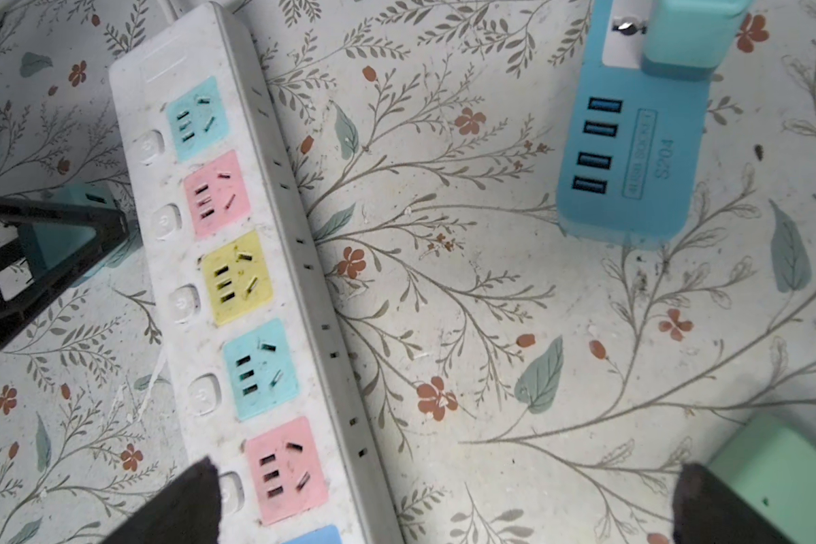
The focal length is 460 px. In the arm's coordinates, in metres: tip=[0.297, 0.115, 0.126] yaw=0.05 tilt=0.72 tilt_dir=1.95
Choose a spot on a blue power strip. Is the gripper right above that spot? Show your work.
Blue power strip: at (637, 116)
Spot straight below the gripper: (514, 402)
Offset right in the picture ≈ 0.055 m
Offset up in the picture ≈ 0.106 m
Picture right, in the arm's axes = (cos(yaw), sin(yaw)) = (cos(0.05), sin(0.05)) = (0.999, 0.050)
Picture up, in the arm's axes = (-sin(yaw), cos(yaw)) = (-0.050, 0.999)
Move = offset right · picture right + offset up · picture up = 0.055 · (0.999, 0.050) + 0.106 · (-0.050, 0.999) = (0.050, 0.109) m
Target = tip + move = (0.297, 0.115) + (0.050, 0.109) = (0.347, 0.224) m
Length of the move = √(0.050² + 0.109²) = 0.120 m
Lined up (within 0.02 m)? 0.120 ≥ 0.02, so no
